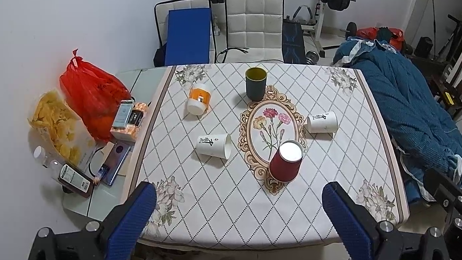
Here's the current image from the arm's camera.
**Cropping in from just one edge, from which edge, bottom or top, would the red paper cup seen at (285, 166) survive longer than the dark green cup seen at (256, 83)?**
top

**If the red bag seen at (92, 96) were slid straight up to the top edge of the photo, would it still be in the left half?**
yes

